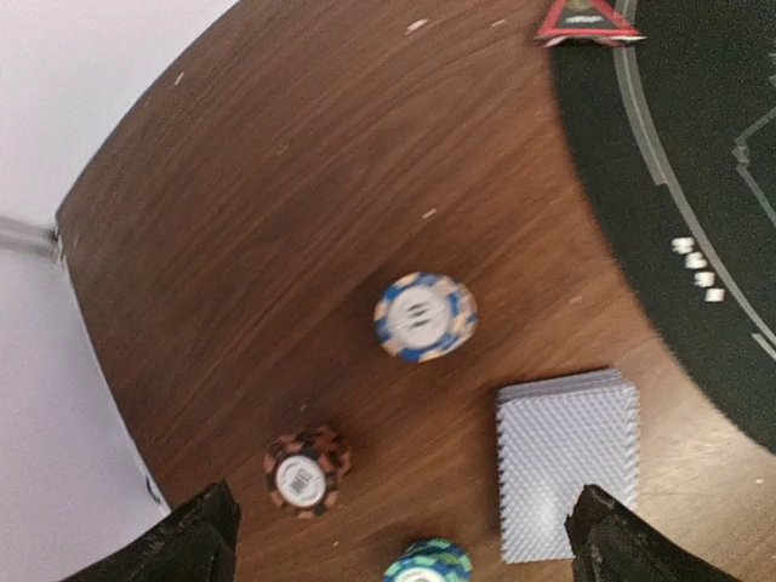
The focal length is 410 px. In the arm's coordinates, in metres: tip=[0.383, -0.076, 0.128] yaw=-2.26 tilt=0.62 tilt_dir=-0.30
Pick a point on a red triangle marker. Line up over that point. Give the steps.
Red triangle marker: at (572, 18)
Spot straight below the gripper: (461, 435)
Offset right in the image ≈ 0.083 m
Offset up in the image ≈ 0.242 m
Image right, in the arm's axes = (cos(yaw), sin(yaw)) = (cos(-2.26), sin(-2.26)) = (-0.636, -0.772)
Image up, in the arm's axes = (-sin(yaw), cos(yaw)) = (0.772, -0.636)
Move = offset right × image right + offset up × image up = 0.083 × (-0.636, -0.772) + 0.242 × (0.772, -0.636) = (0.134, -0.218) m
New position = tip + move = (0.383, -0.076) + (0.134, -0.218) = (0.517, -0.294) m
Length of the move = √(0.134² + (-0.218)²) = 0.256 m
Lined up to begin with (within 0.02 m)? 0.256 ≥ 0.02, so no
